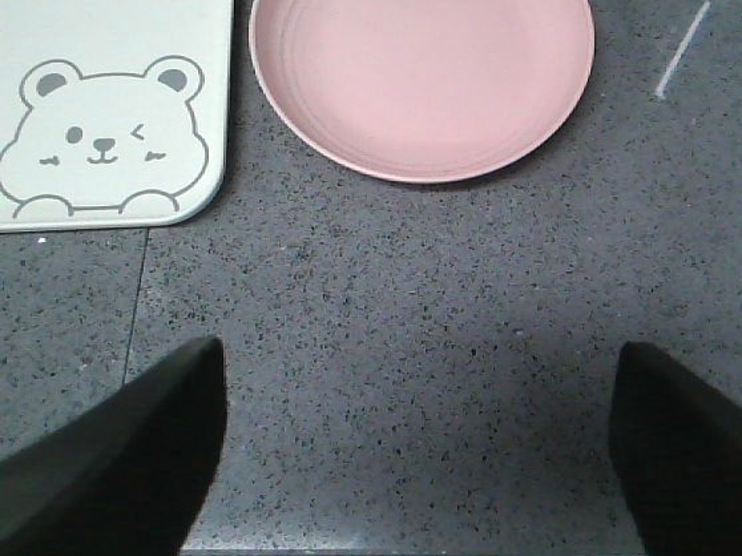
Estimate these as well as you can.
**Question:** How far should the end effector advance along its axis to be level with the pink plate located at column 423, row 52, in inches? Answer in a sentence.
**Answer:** The gripper's remaining advance to be level with the pink plate located at column 423, row 52 is 12.2 in.

